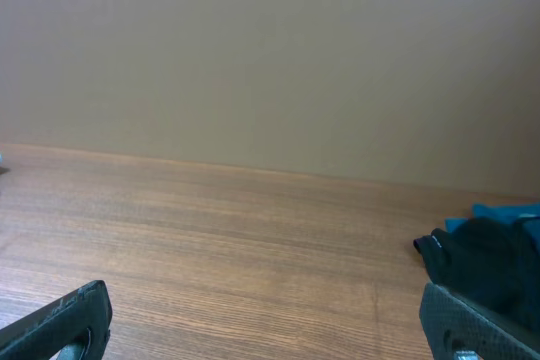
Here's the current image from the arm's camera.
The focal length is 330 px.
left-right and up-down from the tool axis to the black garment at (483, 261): Right by 25.3 cm / down by 18.1 cm.
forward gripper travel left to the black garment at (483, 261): 24.3 cm.
